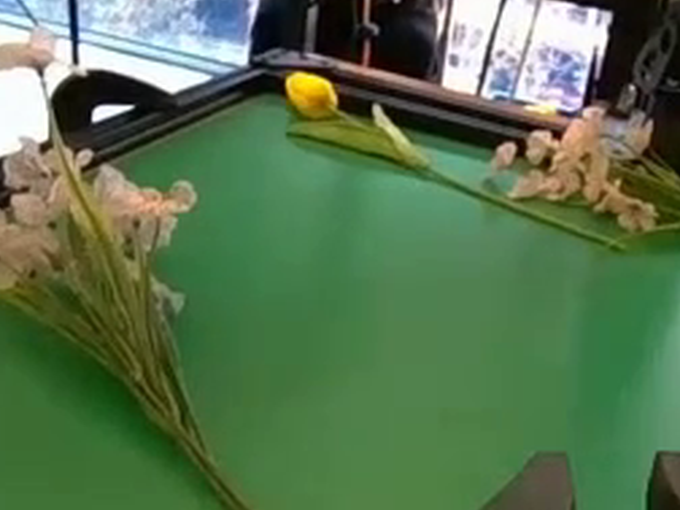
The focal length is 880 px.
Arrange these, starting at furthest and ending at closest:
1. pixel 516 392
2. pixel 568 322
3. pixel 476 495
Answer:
1. pixel 568 322
2. pixel 516 392
3. pixel 476 495

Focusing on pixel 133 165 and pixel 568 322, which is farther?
pixel 133 165

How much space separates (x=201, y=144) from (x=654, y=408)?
410mm

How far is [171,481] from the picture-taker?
0.362 m

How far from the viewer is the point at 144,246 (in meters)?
0.448

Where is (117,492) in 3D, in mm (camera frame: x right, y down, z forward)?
(-84, 92, 356)

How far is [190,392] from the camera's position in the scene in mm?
419

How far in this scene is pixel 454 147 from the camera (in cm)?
78.2

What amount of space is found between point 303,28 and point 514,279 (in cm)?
206.6

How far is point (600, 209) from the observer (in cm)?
67.6

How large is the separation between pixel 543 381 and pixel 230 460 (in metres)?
0.171

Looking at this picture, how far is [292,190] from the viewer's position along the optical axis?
64.7 centimetres

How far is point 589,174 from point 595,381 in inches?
10.91

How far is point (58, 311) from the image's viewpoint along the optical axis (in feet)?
1.455

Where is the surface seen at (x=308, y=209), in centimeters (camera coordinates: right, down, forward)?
(-1.8, -3.0, 62.1)

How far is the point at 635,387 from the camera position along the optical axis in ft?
1.503

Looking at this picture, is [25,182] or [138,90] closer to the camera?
[25,182]

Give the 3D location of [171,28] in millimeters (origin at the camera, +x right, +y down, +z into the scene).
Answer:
(-499, -696, 2967)

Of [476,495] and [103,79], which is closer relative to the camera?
[476,495]

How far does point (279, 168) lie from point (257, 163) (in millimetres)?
17

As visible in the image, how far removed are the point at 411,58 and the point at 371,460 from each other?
7.597ft

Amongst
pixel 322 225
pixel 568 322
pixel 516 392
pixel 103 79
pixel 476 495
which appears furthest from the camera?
pixel 103 79

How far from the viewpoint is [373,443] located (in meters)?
0.395
